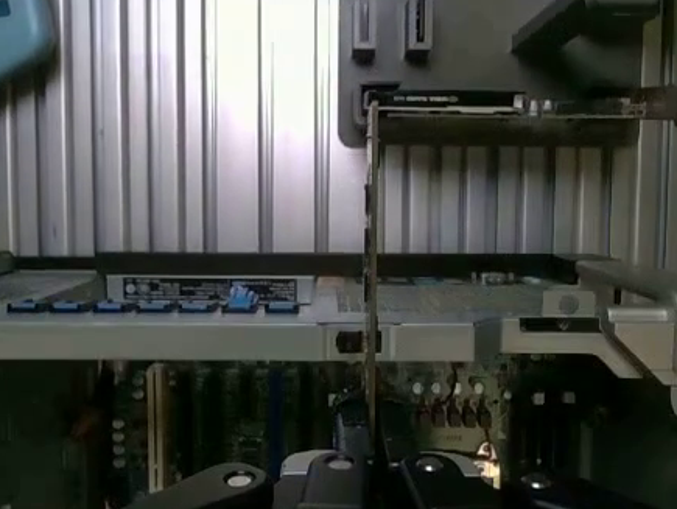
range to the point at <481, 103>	346 millimeters
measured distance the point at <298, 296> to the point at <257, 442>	106 millimeters
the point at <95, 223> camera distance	426 millimeters
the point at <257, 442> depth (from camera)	425 millimeters
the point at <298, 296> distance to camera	416 millimeters
